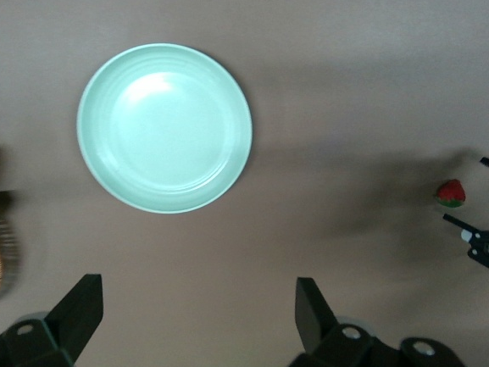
Q: Tell me whether the jaws would still fall short of the plate @ x=163, y=120 once pushed 58 centimetres along their axis.
A: no
Q: how far till the fingertips are even with the small red strawberry @ x=450, y=193
Answer in centimeters. Roughly is fine. Say it as you would aloud.
A: twenty-six centimetres
Q: Quick one: is the plate @ x=163, y=120 leftward of the tool tip?
A: yes
